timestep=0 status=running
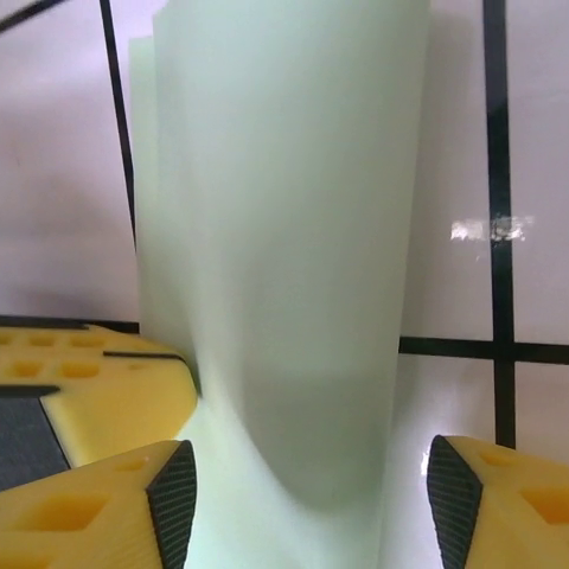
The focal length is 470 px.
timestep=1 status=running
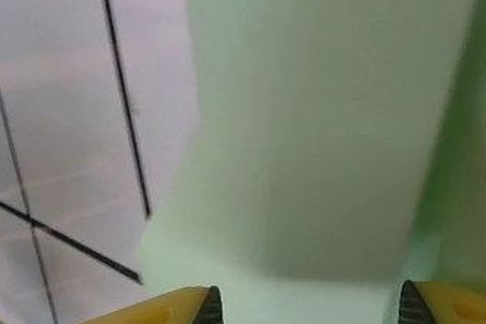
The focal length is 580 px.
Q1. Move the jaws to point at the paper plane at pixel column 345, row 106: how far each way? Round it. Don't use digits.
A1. right by zero centimetres, up by three centimetres

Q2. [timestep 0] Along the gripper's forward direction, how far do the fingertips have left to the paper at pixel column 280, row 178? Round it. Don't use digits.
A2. four centimetres

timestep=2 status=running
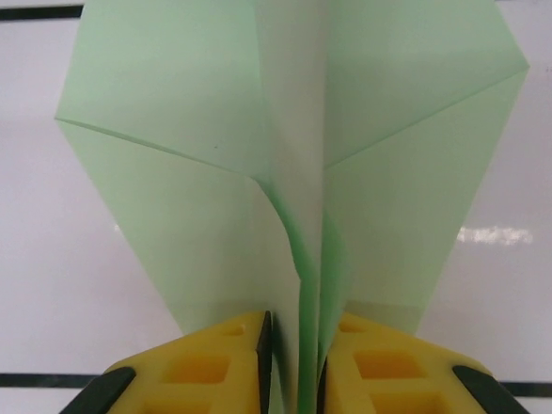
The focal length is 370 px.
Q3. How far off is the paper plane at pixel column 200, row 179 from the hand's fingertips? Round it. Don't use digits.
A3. four centimetres

